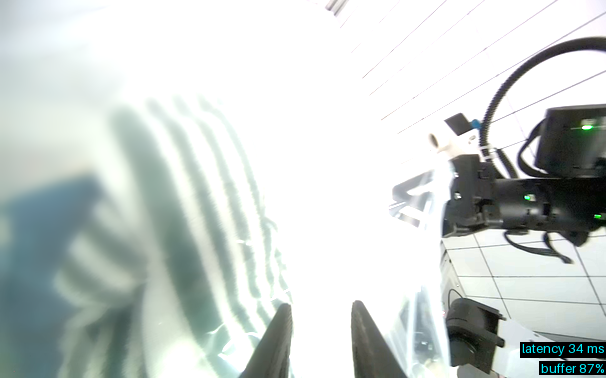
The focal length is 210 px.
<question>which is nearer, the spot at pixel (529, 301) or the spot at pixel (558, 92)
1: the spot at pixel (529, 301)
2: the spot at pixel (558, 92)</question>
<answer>2</answer>
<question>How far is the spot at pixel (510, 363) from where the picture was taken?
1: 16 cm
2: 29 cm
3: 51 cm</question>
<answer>2</answer>
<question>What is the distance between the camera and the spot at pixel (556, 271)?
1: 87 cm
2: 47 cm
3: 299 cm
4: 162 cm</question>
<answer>2</answer>
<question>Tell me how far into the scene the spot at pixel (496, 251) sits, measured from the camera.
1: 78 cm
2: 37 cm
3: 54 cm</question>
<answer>3</answer>
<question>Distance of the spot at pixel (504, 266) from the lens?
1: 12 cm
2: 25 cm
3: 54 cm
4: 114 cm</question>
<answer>3</answer>
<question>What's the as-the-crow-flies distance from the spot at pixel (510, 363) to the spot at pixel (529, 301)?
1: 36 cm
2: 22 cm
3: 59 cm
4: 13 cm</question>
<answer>1</answer>
